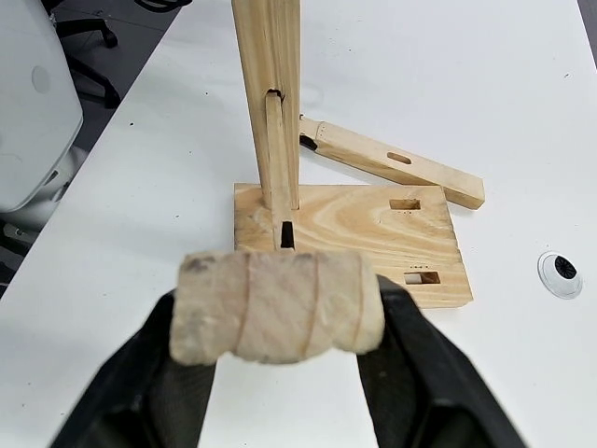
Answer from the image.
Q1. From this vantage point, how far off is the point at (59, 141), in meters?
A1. 0.272 meters.

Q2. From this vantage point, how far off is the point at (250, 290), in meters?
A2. 0.063 meters.

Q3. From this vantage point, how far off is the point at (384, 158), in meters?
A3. 0.316 meters.

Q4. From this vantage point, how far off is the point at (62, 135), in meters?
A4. 0.274 meters.

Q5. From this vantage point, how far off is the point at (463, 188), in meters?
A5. 0.321 meters.

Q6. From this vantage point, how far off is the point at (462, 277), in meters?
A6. 0.263 meters.

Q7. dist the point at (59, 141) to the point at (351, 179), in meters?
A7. About 0.297 meters apart.

